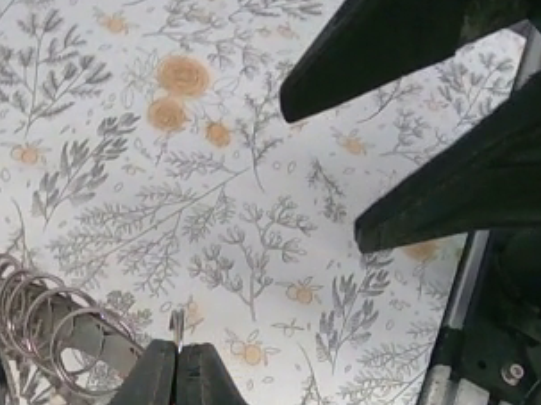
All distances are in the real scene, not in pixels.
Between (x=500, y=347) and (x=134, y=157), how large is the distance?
278 mm

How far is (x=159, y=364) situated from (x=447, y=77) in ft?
1.788

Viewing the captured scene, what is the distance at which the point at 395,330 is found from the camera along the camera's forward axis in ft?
1.536

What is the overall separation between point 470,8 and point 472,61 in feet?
1.533

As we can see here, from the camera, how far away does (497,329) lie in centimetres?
48.5

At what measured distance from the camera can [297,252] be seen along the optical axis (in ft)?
1.561

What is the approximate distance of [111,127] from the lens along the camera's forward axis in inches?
18.88

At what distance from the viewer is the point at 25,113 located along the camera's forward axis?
0.463 metres

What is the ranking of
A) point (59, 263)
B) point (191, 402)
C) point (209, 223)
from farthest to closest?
point (209, 223), point (59, 263), point (191, 402)

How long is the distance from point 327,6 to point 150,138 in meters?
0.224

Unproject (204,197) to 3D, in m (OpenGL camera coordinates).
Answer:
(-0.046, 0.003, -0.474)

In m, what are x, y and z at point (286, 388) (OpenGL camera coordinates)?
(0.010, -0.114, -0.420)

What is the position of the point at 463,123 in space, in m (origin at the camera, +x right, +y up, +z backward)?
(0.156, 0.063, -0.599)

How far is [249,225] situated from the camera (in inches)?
18.66

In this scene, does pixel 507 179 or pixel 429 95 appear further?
pixel 429 95

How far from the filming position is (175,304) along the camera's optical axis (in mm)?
425

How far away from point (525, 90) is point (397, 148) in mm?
409

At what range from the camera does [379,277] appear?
1.599 ft

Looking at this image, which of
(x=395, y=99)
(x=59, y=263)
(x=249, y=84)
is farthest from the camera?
(x=395, y=99)

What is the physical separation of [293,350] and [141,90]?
0.712 feet

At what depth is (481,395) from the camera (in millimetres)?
464

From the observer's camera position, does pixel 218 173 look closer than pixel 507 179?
No
